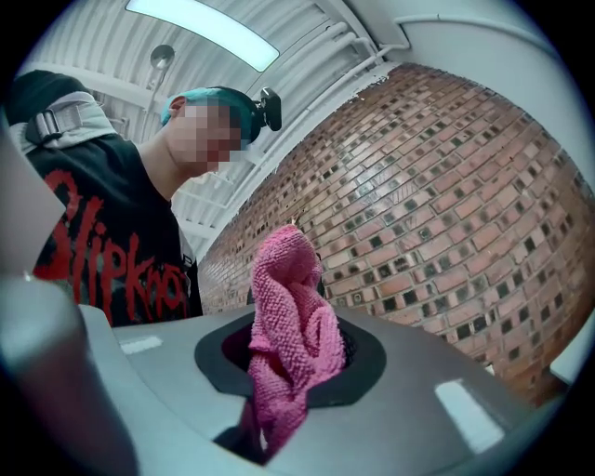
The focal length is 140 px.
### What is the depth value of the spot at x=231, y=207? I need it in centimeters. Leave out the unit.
172.3

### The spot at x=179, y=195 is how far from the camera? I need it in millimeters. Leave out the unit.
1760

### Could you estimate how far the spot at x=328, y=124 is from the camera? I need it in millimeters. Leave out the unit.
923

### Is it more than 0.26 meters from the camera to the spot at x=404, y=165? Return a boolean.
True

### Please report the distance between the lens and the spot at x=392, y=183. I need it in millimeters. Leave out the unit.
522

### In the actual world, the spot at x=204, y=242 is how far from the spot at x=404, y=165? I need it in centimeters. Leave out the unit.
318.7

